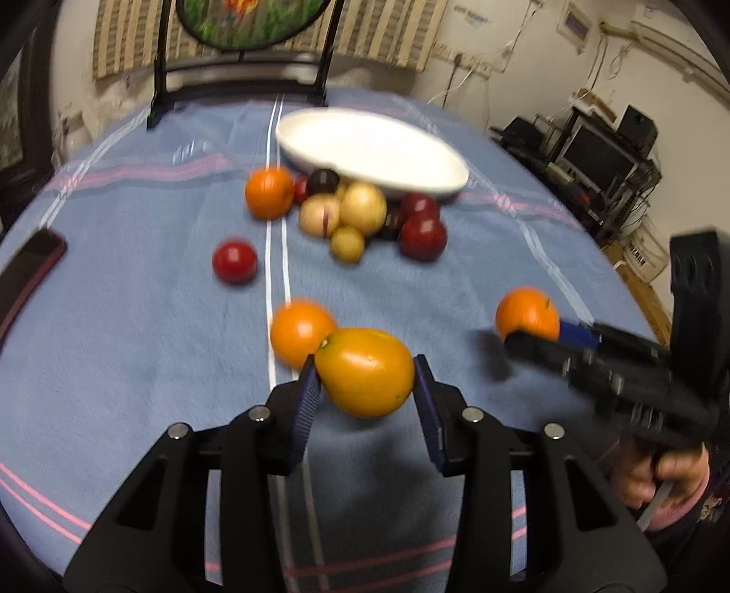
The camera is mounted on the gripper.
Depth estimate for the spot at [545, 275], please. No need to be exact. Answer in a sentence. Seen from the camera, the spot at [545, 275] lies at a depth of 11 inches.
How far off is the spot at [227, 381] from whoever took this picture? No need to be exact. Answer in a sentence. The camera sees the spot at [227, 381] at a depth of 5 inches.
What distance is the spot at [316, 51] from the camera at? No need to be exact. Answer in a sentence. The photo places the spot at [316, 51] at a depth of 32 inches.
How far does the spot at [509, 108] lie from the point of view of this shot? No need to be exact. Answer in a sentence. Along the camera's viewing axis, the spot at [509, 108] is 45 inches out.
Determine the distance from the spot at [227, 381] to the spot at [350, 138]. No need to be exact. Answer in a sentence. The real-world distance between the spot at [227, 381] and the spot at [350, 138] is approximately 15 inches.
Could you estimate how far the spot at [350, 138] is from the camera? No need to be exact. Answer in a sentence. From the viewpoint of this photo, the spot at [350, 138] is 15 inches away.
